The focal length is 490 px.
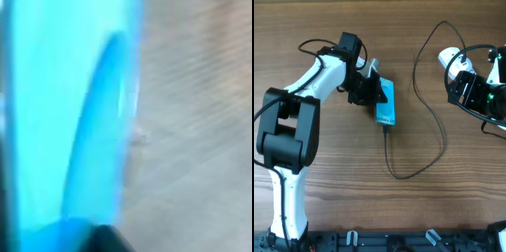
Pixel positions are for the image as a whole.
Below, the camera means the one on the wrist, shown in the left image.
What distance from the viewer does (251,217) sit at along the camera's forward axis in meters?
0.238

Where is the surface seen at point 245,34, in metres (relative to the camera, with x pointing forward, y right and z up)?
(0.153, 0.035, 0.028)

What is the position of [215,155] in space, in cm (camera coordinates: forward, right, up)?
(17.9, 3.0, -1.0)

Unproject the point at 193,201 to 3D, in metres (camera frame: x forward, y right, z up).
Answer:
(0.184, 0.023, -0.026)

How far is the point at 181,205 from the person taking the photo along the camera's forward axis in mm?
179

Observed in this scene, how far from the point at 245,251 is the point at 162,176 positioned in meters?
0.116

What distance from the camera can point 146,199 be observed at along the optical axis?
0.158 metres

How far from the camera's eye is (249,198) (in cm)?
22.3

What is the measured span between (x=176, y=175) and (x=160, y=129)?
26mm

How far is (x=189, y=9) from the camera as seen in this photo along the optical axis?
127 millimetres

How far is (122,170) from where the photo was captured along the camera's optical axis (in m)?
0.138

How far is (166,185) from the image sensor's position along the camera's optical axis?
0.163 meters

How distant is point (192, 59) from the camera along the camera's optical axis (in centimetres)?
13.9

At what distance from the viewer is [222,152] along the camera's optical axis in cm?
18.1
